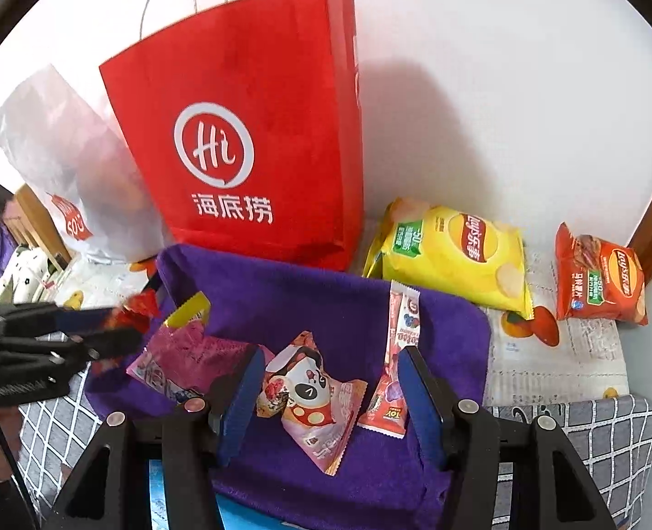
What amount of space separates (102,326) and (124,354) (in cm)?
4.4

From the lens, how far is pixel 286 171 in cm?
20.9

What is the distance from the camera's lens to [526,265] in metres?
0.30

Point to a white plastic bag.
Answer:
(66, 168)

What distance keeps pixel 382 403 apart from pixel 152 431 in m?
0.17

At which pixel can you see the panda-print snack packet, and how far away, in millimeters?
[312, 392], 164 millimeters

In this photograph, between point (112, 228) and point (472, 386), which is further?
point (112, 228)

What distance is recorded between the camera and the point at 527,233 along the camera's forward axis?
1.041 feet

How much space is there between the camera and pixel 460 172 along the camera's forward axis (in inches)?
11.76

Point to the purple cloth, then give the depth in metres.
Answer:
[307,287], 0.269 metres

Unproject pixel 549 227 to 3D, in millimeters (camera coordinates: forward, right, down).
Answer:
(299, 311, -57)

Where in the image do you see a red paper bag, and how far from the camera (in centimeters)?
(253, 149), 20.1 centimeters

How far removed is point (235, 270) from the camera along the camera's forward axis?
28.9 cm

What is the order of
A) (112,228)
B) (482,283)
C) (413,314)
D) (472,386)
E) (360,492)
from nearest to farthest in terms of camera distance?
(360,492) < (472,386) < (413,314) < (482,283) < (112,228)

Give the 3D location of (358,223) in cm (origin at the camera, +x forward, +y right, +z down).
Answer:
(30.8, 3.6, -4.6)

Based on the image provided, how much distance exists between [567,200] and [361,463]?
0.39 metres

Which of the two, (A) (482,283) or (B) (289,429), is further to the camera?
(A) (482,283)

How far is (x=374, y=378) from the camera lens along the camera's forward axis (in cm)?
22.0

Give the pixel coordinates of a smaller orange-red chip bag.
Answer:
(601, 278)

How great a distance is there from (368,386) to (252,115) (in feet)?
0.75

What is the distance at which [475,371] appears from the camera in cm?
18.9

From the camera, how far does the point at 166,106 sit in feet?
0.60

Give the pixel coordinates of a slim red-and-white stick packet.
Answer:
[395,360]
